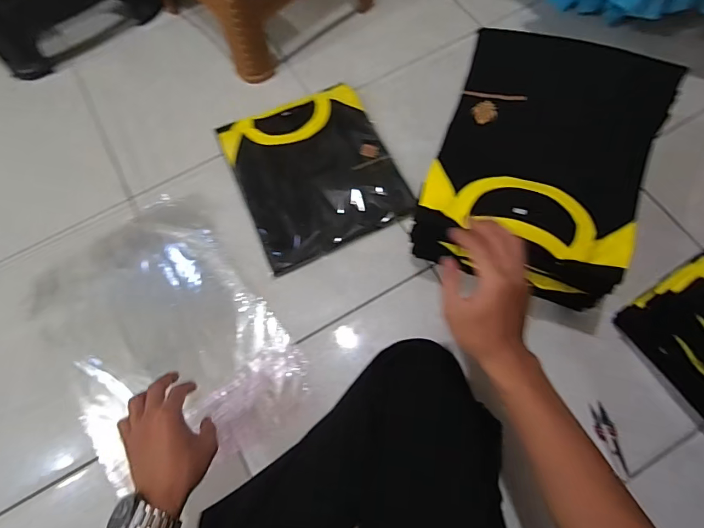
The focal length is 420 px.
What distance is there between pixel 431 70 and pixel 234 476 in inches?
31.31

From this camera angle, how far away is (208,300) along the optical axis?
2.269ft

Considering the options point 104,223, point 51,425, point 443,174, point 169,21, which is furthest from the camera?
point 169,21

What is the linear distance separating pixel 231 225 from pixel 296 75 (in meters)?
0.36

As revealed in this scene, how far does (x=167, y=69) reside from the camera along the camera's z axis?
0.89 m

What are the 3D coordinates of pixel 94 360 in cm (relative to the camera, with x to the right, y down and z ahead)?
(-40.8, 15.2, 66.5)

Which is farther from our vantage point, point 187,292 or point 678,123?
point 678,123

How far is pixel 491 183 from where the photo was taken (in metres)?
0.54

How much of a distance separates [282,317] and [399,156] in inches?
13.94

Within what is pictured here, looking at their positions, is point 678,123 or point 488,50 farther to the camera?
point 678,123

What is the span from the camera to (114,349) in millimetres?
674

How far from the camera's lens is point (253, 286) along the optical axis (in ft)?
2.27

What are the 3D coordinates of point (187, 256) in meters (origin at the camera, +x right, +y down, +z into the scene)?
(-0.283, -0.014, 0.722)

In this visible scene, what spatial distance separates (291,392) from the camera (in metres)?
0.62

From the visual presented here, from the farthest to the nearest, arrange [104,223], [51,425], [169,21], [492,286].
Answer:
[169,21], [104,223], [51,425], [492,286]

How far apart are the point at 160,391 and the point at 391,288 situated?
1.185 ft

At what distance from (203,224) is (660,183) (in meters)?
0.85

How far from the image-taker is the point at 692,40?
2.740ft

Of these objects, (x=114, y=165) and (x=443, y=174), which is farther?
(x=114, y=165)

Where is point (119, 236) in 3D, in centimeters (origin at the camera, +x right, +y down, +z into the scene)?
(-41.2, -4.9, 74.2)

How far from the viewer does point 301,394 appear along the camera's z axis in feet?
2.04

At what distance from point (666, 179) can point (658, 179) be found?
12 millimetres

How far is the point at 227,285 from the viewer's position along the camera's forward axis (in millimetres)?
698
